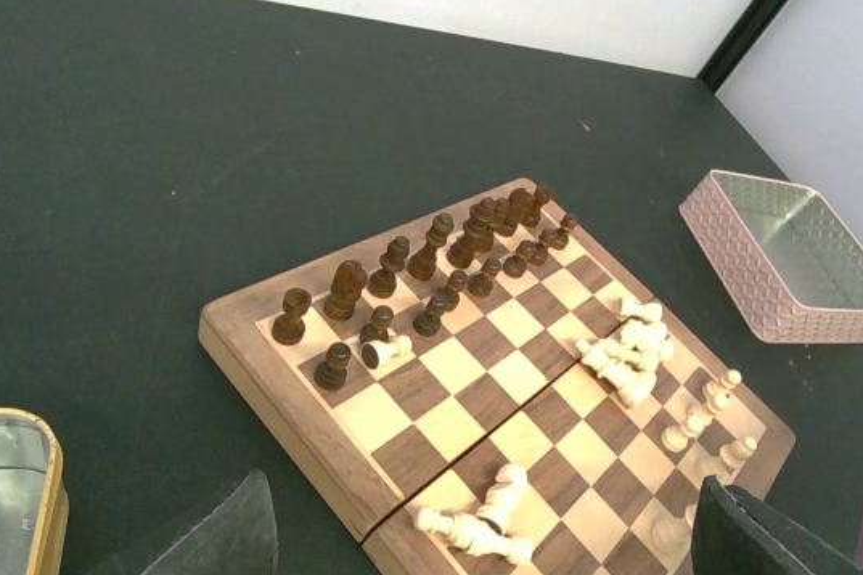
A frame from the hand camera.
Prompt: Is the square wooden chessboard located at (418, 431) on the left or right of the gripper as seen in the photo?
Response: Left

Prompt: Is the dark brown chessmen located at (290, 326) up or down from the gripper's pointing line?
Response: Down

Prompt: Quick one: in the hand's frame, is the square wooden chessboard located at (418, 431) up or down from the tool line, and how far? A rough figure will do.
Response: 5in down

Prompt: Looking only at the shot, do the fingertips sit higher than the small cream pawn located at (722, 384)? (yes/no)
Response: No

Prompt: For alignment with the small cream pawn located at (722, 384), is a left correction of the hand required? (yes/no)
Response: No

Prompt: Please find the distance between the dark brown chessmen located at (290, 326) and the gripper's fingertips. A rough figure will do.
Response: 10in

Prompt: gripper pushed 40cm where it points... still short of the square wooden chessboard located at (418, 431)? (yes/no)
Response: No

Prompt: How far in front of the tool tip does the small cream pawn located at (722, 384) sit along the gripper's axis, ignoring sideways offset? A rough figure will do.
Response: 11in

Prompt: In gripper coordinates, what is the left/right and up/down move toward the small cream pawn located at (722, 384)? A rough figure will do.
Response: 6in right, then 7in down

